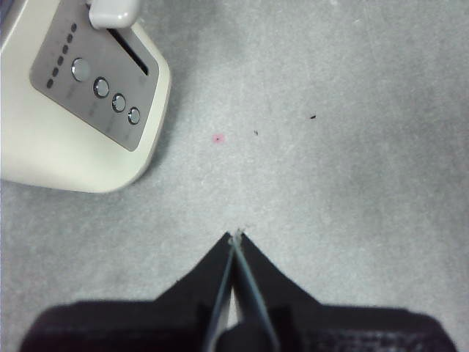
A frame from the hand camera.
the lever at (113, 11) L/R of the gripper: left
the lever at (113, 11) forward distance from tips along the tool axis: 11 centimeters
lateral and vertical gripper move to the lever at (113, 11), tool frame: 8 centimeters to the left and 9 centimeters up
